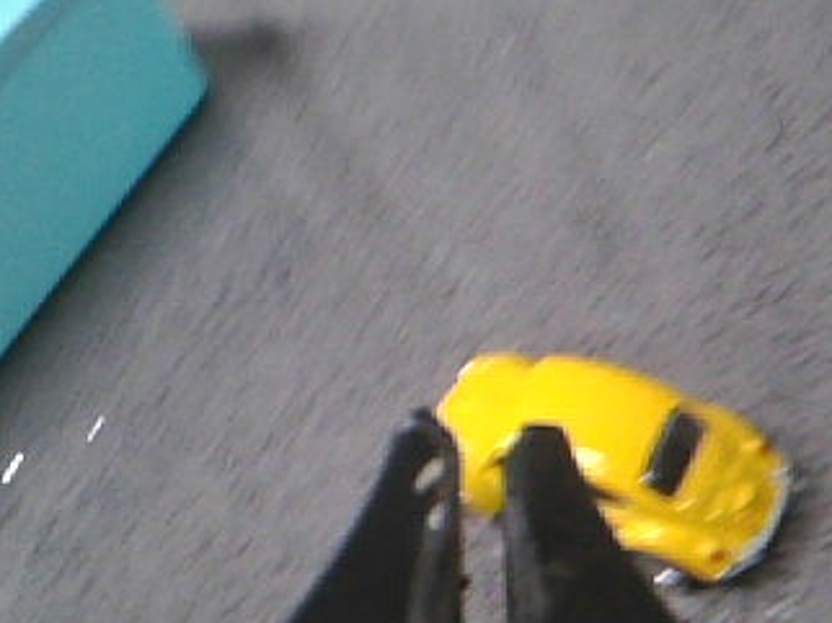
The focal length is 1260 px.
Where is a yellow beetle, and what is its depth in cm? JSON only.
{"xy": [691, 484], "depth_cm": 32.3}
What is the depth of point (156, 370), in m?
0.47
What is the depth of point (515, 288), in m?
0.44
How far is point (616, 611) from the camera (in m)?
0.08
